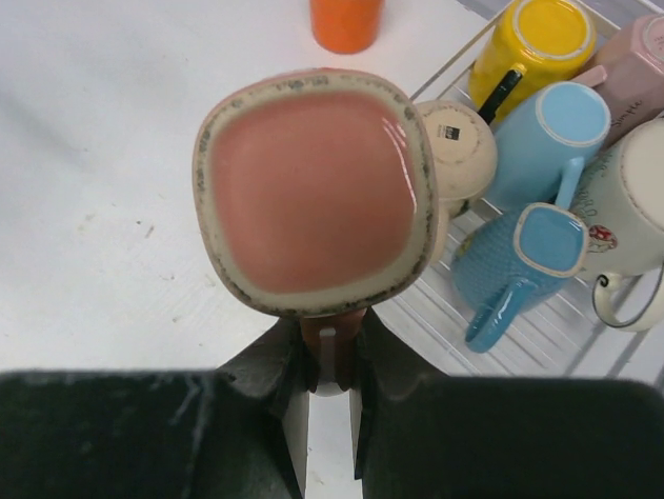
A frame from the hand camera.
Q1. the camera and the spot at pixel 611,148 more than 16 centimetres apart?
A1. Yep.

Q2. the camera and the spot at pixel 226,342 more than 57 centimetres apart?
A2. Nope.

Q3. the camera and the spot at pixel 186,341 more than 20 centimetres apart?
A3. Yep.

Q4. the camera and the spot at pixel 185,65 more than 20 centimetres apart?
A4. Yep.

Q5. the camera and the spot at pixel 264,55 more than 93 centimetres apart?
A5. Nope.

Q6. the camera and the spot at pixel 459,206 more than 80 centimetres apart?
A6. Nope.

